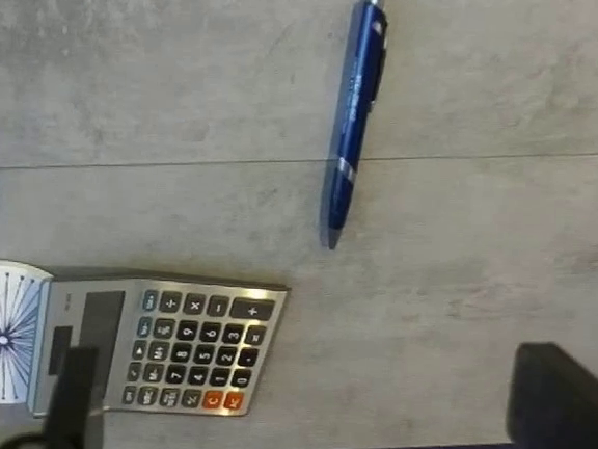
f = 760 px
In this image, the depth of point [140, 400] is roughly 45 centimetres.
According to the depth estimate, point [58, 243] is 41 centimetres from the camera.
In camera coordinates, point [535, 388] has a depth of 16 centimetres.
